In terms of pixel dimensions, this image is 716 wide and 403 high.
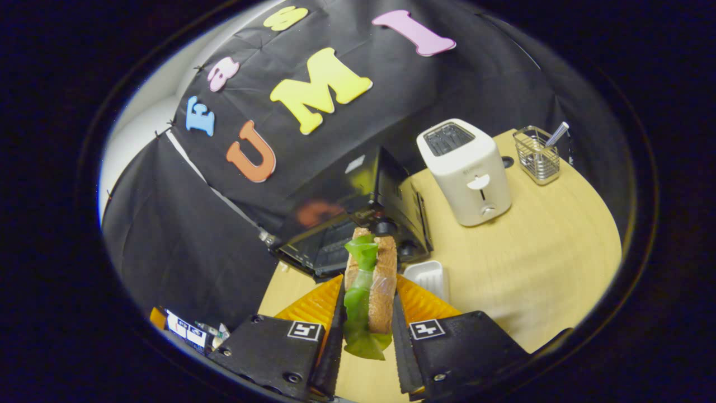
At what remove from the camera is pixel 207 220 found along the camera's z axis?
2.340 feet

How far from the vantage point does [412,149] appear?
61.6cm

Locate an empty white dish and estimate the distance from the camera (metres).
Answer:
(428, 277), 0.294 metres

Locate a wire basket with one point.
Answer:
(538, 154)

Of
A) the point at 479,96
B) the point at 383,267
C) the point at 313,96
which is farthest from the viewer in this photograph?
the point at 313,96

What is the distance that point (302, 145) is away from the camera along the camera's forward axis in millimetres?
699

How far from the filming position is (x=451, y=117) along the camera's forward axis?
19.52 inches

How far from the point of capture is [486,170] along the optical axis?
0.23 m

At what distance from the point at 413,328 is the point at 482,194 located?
278mm

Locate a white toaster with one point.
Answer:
(467,171)

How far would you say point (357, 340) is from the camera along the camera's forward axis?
84 mm

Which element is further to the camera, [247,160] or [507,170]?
[247,160]

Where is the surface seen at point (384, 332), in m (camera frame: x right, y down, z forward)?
(0.016, 0.093, 0.088)

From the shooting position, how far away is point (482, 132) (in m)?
0.23

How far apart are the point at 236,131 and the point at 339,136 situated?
22.43 inches

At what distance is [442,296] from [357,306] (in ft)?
0.69

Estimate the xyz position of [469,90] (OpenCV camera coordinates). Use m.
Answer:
(0.379, -0.451, 0.403)

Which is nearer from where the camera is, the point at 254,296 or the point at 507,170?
the point at 507,170

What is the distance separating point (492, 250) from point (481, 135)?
0.768 ft

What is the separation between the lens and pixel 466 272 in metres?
0.26

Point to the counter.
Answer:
(531,268)

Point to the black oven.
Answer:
(358, 220)
